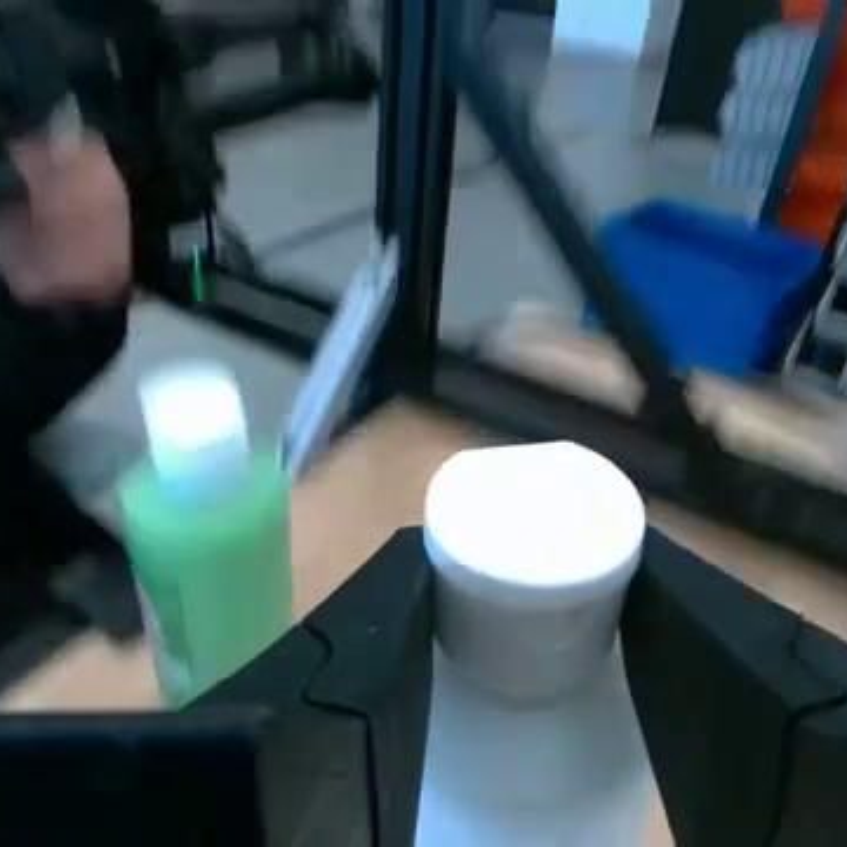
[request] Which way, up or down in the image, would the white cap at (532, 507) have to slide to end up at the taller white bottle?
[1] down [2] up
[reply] 1
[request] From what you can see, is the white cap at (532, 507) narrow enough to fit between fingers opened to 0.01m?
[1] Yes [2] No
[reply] 2
